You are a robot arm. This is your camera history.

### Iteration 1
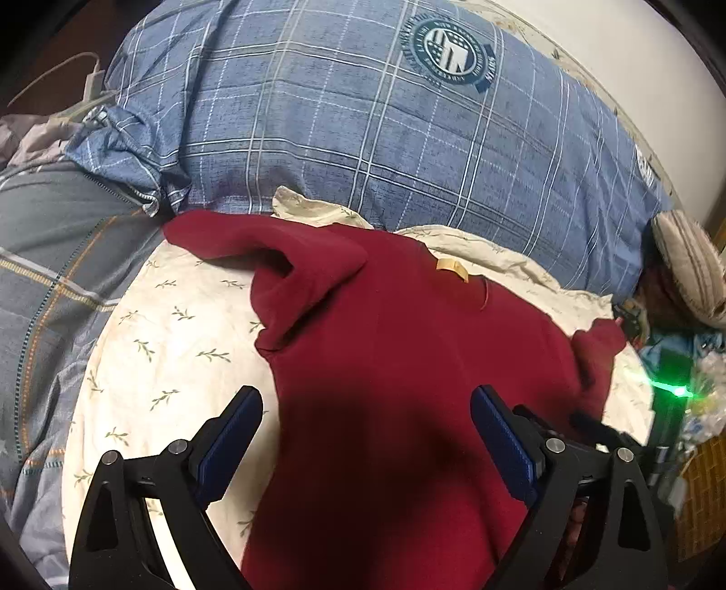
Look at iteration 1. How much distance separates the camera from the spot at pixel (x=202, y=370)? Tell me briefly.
I'd estimate 7.0 in.
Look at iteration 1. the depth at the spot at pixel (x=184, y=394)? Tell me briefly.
6.3 in from the camera.

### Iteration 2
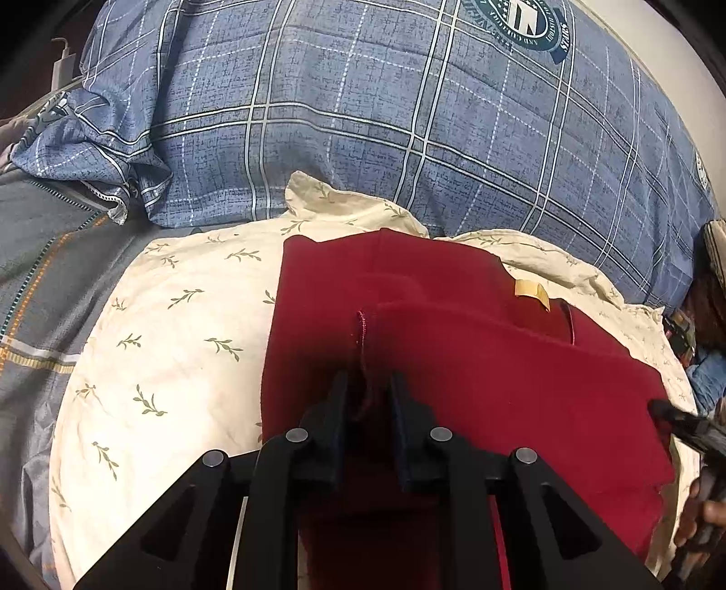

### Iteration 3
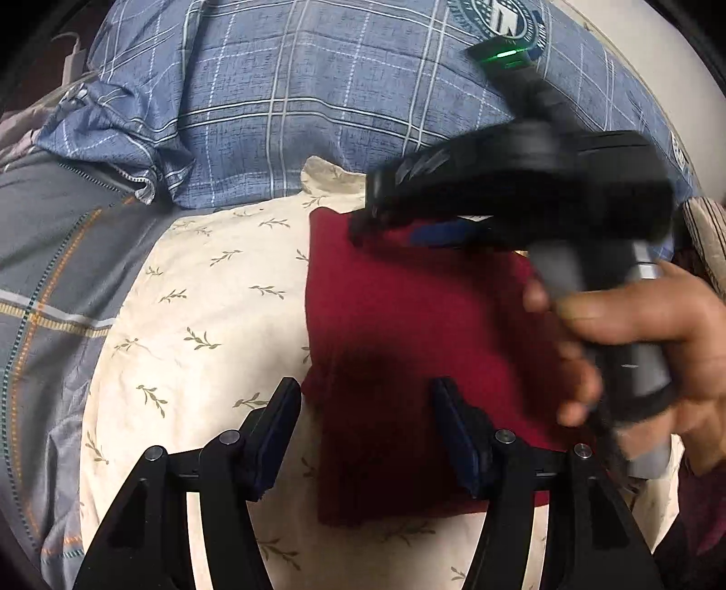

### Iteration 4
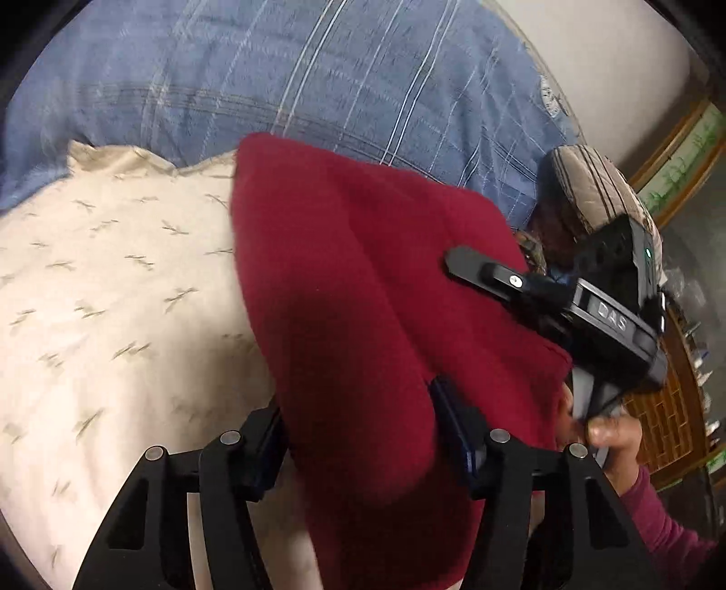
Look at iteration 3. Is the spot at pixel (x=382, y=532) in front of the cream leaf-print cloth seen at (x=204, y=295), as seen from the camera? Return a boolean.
True
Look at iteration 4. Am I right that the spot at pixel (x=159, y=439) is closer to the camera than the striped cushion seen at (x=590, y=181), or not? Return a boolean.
True
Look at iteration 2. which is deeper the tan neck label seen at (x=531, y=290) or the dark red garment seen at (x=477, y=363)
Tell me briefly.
The tan neck label sits farther back.
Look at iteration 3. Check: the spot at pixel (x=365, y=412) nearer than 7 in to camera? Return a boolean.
True
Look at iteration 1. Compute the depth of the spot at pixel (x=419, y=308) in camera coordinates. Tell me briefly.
I'd estimate 10.7 in.
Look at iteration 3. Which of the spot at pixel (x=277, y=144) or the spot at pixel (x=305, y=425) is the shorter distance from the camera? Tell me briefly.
The spot at pixel (x=305, y=425), it seems.
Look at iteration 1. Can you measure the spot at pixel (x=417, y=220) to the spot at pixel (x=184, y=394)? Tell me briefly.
Around 14.0 in.
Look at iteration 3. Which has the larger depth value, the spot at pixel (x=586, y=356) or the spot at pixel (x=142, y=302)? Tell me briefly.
the spot at pixel (x=142, y=302)
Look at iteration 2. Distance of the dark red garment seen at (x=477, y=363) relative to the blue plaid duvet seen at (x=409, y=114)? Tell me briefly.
Just about 8.5 in.
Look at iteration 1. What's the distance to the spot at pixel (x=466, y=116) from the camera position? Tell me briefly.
The depth is 12.4 in.
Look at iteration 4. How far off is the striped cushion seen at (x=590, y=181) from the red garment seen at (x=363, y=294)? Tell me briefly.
They're about 24.5 in apart.
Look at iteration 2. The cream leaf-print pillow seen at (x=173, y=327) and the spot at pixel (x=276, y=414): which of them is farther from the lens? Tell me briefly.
The cream leaf-print pillow seen at (x=173, y=327) is farther.
